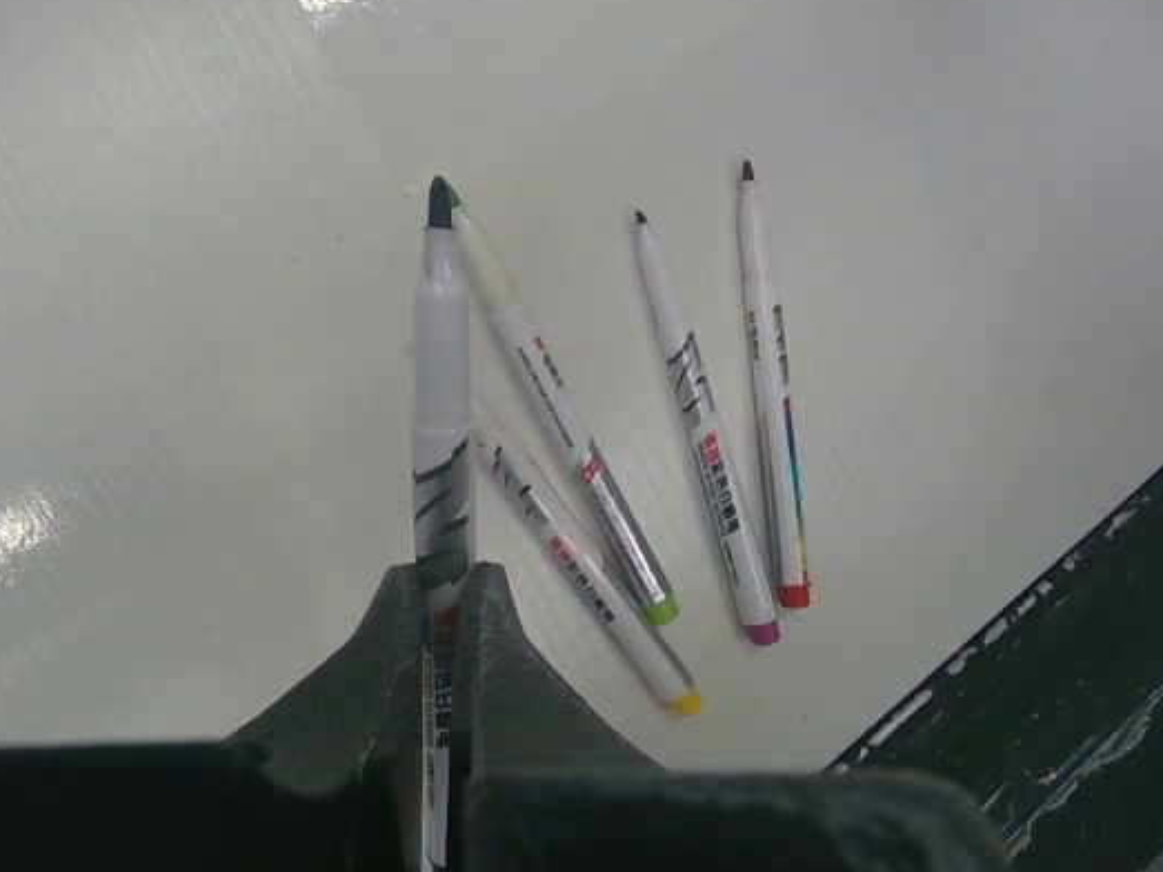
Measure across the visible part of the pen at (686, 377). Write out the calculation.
True size ≈ 13.1 cm
Edges: (636, 214), (768, 644)
Size in pixels = √((768 − 636)² + (644 − 214)²) = 450 px
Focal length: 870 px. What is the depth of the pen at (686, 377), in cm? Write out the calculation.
Depth = focal length × true size / size in pixels = 870 × 13.1 / 450 = 25.3 cm
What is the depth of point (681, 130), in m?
0.254
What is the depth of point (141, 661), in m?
0.206
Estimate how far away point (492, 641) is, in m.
0.105
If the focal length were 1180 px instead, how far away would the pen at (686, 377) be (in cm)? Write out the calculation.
Depth = focal length × true size / size in pixels = 1180 × 13.1 / 450 = 34.4 cm
